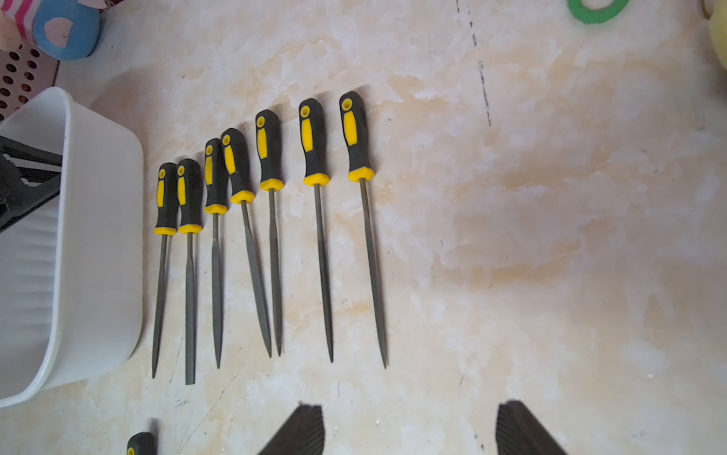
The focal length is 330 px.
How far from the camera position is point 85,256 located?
11.27 inches

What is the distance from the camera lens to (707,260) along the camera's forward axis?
0.432 ft

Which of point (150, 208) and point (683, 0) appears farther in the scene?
point (150, 208)

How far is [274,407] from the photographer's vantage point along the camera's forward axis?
235 millimetres

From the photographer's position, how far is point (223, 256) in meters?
0.29

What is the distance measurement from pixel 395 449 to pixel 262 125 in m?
0.23

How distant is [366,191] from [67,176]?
0.24 metres

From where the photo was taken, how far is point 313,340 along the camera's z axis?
0.752ft

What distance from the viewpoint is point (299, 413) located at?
0.09 meters

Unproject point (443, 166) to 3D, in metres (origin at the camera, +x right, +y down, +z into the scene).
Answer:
(0.053, -0.036, 0.206)

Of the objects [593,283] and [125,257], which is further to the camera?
[125,257]

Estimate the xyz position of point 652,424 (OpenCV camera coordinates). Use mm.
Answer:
(134, 85, 131)

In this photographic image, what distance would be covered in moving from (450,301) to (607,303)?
0.265ft

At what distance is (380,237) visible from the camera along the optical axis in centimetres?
21.9

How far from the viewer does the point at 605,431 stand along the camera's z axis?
0.455 ft

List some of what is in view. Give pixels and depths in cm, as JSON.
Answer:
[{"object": "white storage box", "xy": [97, 260], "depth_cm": 29.4}]

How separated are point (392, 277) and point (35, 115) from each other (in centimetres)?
37.9
